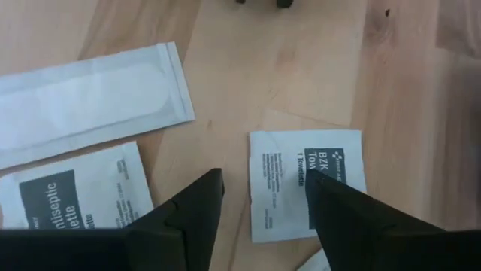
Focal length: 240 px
Relative to my fingertips, how far to the side is the antiseptic packet seen at (68,196)? Answer in centimetres. Digits only. Use signs: + is right.
-7.5

Relative to my fingertips, how far to the side is the long strip packet seen at (83,98)? Answer in centimetres. Digits only. Count right as positive.
-7.5

